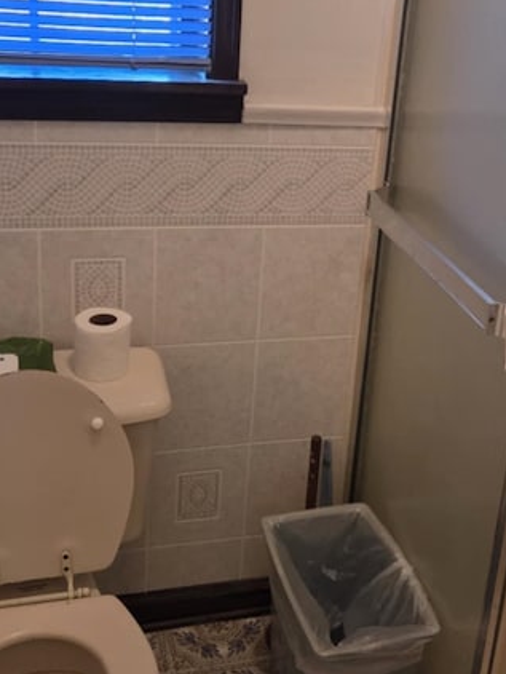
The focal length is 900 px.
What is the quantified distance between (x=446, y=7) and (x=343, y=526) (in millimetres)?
1057

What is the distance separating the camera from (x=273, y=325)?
1.91 meters

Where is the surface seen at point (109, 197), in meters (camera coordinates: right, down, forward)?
(-0.27, -0.27, 1.72)

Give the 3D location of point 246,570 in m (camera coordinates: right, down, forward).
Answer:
(-0.01, 0.55, 2.16)

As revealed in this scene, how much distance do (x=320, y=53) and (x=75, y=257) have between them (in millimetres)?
618

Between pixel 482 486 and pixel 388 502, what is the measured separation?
487 mm

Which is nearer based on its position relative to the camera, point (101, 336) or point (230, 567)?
point (101, 336)

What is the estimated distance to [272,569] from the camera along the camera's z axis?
5.86 ft

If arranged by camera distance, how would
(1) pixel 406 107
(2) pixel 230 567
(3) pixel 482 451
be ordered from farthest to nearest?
(2) pixel 230 567
(1) pixel 406 107
(3) pixel 482 451

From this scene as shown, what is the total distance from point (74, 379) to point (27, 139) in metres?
0.45

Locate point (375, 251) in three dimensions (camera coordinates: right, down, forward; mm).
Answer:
(260, -181, 1879)

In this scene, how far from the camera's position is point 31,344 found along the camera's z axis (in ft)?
5.63

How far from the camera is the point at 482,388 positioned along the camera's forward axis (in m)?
1.46

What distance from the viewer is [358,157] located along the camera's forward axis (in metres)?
1.80

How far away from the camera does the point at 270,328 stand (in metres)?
1.91

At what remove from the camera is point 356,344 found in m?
1.98

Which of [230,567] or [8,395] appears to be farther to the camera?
[230,567]

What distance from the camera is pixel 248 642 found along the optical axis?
209cm

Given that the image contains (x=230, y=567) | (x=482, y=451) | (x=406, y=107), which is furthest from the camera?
(x=230, y=567)

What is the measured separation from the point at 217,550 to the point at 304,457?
0.29 meters

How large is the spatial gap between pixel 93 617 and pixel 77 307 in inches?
23.0

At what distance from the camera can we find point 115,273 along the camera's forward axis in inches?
70.4

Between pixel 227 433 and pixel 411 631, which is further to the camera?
pixel 227 433
